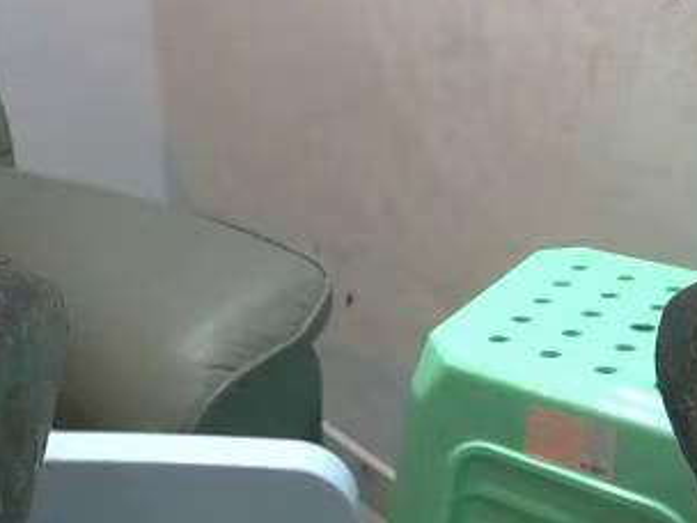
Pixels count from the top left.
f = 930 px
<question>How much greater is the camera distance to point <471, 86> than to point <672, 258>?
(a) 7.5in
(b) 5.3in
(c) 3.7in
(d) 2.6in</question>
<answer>(b)</answer>
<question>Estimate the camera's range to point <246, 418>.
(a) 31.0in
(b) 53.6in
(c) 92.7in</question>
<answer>(a)</answer>
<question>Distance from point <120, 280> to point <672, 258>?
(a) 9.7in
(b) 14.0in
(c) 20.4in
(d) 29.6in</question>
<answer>(c)</answer>
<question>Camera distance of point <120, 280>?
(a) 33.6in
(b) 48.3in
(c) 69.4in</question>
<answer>(a)</answer>
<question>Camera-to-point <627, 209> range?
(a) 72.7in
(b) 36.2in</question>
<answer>(b)</answer>
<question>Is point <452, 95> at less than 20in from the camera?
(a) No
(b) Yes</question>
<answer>(a)</answer>
